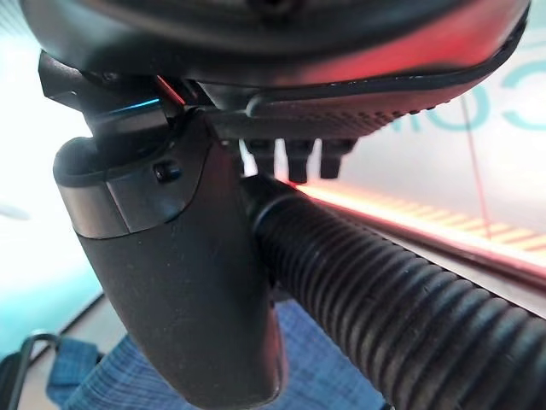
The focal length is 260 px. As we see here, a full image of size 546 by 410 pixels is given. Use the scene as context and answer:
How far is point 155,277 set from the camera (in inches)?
2.45

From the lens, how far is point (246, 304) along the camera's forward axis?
2.87 inches

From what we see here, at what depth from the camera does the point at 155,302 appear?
6.5cm

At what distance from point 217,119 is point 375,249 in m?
0.05

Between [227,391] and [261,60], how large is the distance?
3.48 inches

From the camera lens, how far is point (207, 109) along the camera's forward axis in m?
0.06

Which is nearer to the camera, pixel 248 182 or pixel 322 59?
pixel 322 59

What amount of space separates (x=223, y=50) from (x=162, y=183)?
0.03 m

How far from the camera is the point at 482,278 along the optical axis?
2.207ft

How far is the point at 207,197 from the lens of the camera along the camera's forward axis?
62 millimetres

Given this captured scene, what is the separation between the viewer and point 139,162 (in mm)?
54

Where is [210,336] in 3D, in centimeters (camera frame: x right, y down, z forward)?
(-1.7, 3.3, 7.0)

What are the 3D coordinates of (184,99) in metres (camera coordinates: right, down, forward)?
(-0.021, -0.027, 0.060)

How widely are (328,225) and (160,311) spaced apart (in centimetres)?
4.9

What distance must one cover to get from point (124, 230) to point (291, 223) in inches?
1.60

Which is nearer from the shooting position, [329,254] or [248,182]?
[329,254]

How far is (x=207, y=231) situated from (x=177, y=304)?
21 millimetres

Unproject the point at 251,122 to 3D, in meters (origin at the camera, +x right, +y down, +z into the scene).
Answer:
(-0.006, -0.026, 0.072)

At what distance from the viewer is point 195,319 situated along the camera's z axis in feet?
0.22

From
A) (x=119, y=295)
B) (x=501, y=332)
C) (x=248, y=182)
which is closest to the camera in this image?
(x=501, y=332)

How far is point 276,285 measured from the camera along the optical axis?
0.272 ft

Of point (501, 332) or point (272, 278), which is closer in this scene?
point (501, 332)

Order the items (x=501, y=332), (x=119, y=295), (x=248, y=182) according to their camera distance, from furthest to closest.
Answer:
(x=248, y=182) > (x=119, y=295) > (x=501, y=332)
